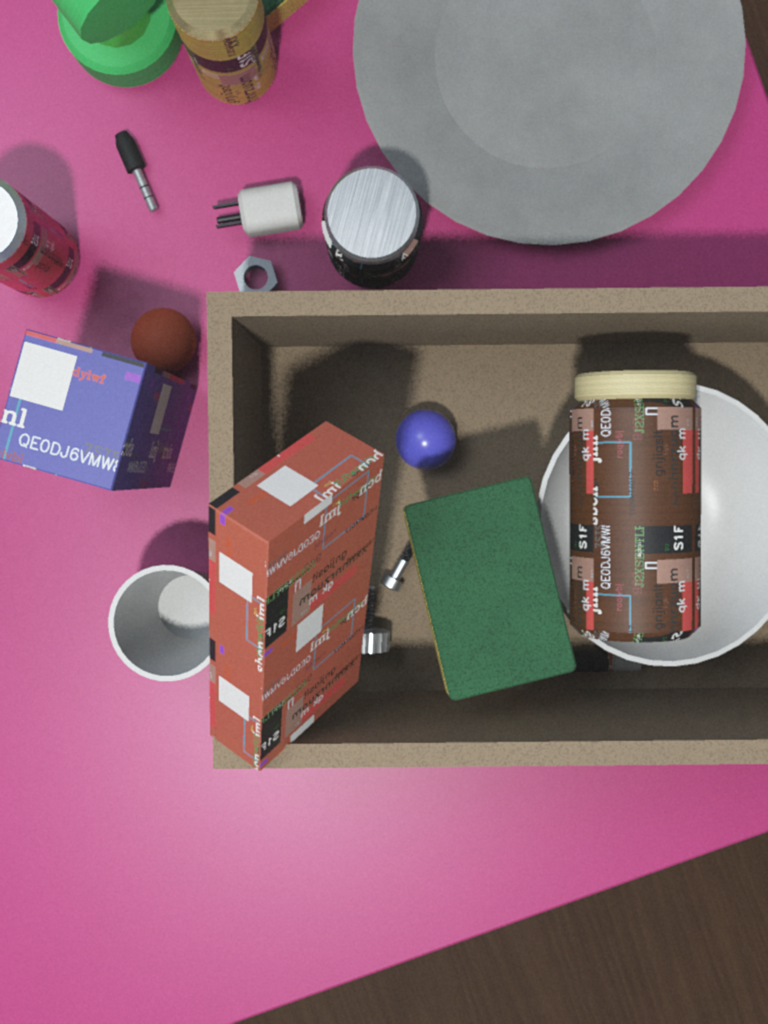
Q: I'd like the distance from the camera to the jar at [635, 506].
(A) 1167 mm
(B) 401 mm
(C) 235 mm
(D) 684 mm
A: D
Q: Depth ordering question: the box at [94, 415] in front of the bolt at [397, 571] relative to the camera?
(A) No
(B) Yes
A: B
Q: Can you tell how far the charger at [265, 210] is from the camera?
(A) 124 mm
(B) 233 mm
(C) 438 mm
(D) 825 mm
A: D
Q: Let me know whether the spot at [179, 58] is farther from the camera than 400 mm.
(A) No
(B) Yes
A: B
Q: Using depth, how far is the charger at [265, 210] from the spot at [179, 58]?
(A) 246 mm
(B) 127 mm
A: B
